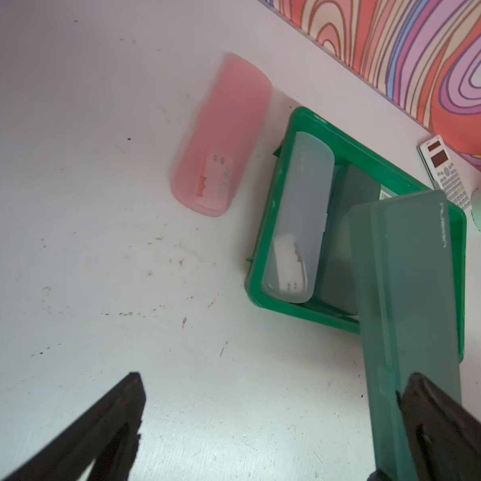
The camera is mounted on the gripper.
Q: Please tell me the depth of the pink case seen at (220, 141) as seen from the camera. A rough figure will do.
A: 34 cm.
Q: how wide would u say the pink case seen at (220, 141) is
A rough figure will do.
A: 8 cm.
